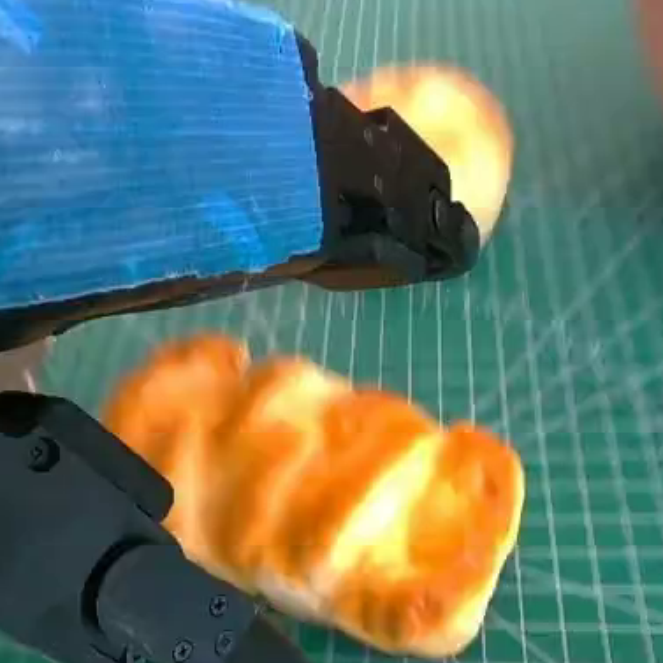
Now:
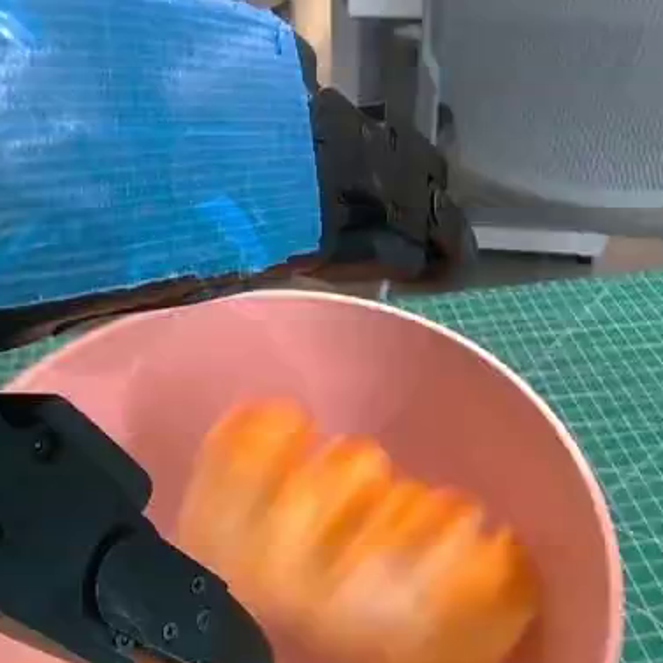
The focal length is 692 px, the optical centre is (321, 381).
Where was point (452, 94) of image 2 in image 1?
out of view
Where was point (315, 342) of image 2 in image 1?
out of view
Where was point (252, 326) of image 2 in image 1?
out of view
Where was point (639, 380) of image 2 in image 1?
out of view
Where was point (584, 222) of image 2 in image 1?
out of view
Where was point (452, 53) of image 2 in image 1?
out of view
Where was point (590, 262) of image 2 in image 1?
out of view
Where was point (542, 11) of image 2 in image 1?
out of view
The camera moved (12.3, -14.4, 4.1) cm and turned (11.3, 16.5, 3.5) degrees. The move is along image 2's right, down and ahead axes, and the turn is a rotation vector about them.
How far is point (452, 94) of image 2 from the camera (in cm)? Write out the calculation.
Same point in image 1: out of view, so can't triangulate
Depth: about 96.4 cm
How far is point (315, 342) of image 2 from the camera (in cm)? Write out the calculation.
Same point in image 1: out of view, so can't triangulate
Depth: about 27.8 cm
